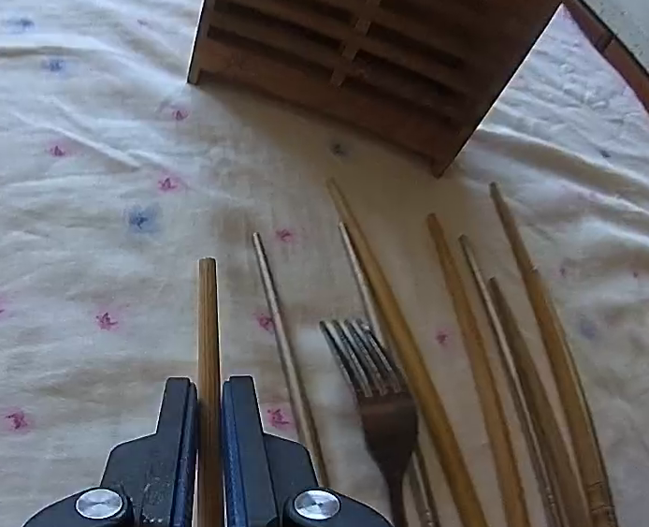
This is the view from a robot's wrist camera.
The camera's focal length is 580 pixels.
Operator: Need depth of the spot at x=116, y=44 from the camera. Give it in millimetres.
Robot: about 262 mm
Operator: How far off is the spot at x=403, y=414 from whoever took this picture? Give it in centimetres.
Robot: about 19.3 cm
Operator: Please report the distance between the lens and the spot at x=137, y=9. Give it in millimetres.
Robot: about 285 mm
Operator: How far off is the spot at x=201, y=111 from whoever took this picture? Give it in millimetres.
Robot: about 256 mm
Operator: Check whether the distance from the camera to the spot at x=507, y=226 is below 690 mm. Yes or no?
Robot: yes
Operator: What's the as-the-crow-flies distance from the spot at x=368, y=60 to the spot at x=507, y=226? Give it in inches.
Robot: about 4.4 in
